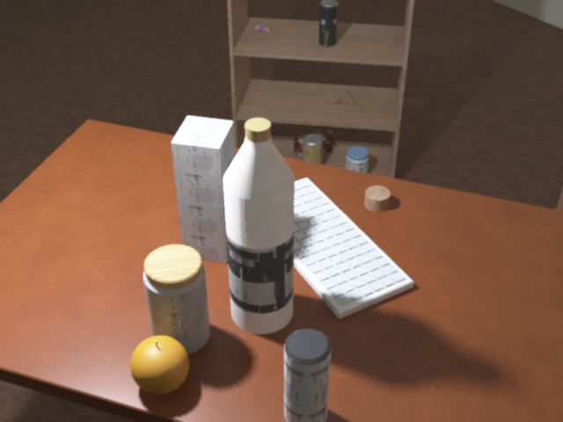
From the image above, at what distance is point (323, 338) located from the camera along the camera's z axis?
862mm

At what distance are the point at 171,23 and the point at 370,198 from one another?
98.87 inches

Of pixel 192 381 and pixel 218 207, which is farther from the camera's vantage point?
pixel 218 207

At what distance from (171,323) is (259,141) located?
0.881 ft

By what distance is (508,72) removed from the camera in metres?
3.139

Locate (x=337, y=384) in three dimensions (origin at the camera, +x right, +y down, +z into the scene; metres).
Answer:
(0.072, 0.224, 0.977)

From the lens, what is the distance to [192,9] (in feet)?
11.955

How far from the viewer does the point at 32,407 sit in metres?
1.813

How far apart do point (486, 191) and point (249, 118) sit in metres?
0.816

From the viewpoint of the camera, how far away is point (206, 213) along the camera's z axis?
110.5 centimetres

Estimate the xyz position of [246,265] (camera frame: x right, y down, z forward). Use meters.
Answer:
(-0.045, 0.071, 0.972)

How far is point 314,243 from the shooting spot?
1174mm

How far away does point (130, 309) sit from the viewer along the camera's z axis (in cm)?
108.2

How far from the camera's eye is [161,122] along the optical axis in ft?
9.285

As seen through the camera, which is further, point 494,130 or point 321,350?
point 494,130

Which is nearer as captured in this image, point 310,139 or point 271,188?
point 271,188

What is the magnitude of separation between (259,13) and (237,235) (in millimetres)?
2828
